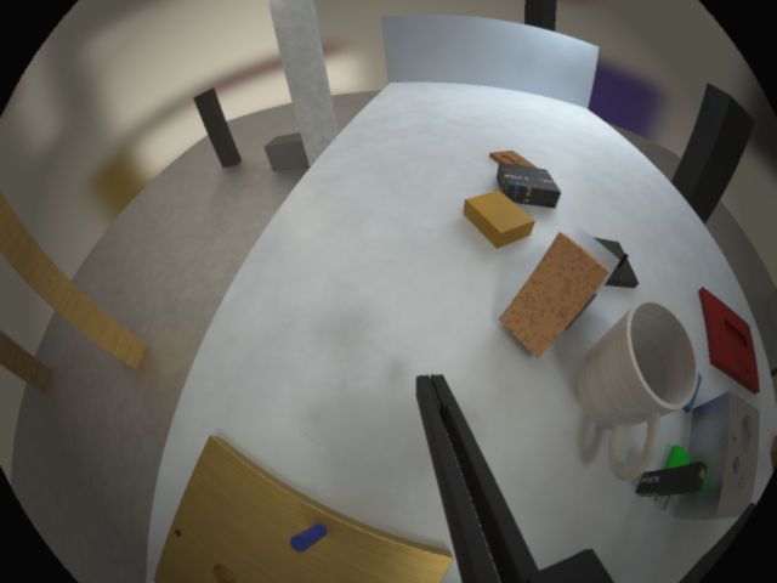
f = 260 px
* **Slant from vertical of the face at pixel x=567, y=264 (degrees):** 31
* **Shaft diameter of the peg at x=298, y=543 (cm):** 1
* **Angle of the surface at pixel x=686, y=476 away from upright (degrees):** 0
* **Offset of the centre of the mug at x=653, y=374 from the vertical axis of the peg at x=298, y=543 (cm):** 25
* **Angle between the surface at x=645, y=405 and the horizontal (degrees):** 90
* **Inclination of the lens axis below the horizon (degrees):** 54
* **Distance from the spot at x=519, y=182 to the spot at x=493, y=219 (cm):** 9
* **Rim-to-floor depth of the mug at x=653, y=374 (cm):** 7
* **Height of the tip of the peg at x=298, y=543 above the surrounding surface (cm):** 3
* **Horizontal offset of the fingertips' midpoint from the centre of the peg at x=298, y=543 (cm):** 11
